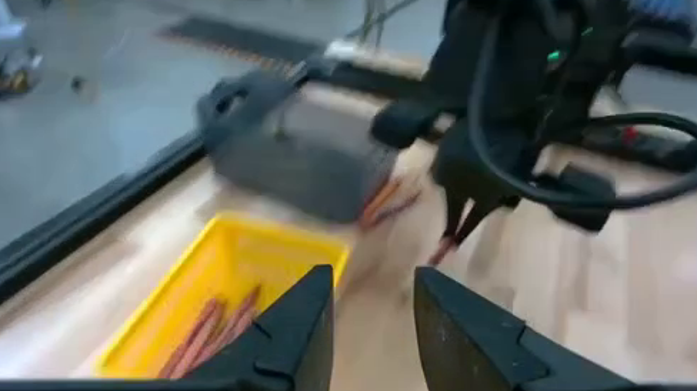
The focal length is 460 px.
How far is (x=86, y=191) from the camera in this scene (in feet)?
5.823

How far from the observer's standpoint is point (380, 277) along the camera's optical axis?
0.403 meters

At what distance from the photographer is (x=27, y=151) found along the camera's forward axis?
1968 mm

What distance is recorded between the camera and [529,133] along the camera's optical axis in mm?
299

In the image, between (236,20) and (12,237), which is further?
(236,20)

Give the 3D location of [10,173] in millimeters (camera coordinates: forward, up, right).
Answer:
(1839, 91, -1387)

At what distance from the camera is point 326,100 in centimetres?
66.4

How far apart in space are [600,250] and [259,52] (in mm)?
2832

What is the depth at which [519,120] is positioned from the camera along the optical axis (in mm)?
294

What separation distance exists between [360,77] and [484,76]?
45.2 cm

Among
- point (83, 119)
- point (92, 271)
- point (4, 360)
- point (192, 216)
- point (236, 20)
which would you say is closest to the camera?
point (4, 360)

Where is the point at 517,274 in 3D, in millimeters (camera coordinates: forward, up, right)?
(417, -71, 151)

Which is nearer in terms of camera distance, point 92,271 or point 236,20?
point 92,271

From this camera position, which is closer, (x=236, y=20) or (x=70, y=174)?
(x=70, y=174)

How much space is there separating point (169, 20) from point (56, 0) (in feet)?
3.438

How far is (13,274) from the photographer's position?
1.163ft

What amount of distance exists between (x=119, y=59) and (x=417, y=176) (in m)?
2.824

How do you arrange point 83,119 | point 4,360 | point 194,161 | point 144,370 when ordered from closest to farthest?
point 144,370
point 4,360
point 194,161
point 83,119

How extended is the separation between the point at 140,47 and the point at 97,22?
63.9 cm

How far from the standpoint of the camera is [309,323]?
0.243 feet

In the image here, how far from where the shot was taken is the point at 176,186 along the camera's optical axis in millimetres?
487

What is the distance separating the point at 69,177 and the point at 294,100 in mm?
1663

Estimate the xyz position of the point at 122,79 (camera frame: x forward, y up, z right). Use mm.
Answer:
(2582, 660, -1284)
